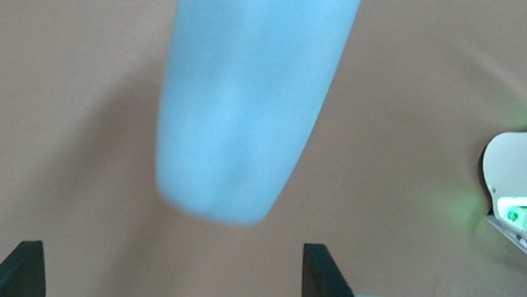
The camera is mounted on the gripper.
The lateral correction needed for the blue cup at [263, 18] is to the right.
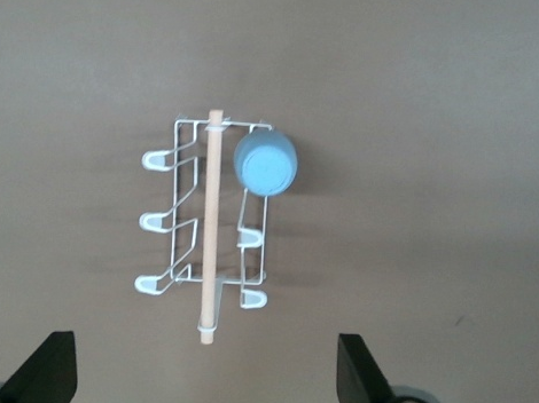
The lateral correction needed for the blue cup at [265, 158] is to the right.
